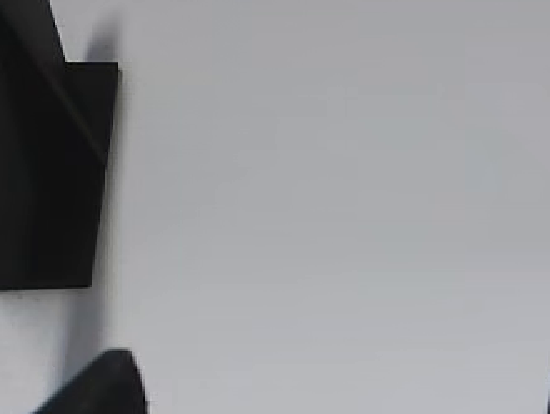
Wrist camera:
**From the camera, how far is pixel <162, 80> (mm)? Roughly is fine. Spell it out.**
four hundred ninety-eight millimetres

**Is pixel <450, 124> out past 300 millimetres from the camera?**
yes

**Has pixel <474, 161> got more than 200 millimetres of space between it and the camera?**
yes

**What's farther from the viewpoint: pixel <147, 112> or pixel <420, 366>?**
pixel <147, 112>

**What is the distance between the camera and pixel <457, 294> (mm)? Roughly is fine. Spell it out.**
four hundred three millimetres

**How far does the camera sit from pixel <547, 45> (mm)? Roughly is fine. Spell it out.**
five hundred sixteen millimetres

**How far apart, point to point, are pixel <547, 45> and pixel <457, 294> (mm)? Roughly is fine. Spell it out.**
two hundred four millimetres

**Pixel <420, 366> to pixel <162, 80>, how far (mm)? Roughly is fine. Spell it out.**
two hundred thirty-four millimetres

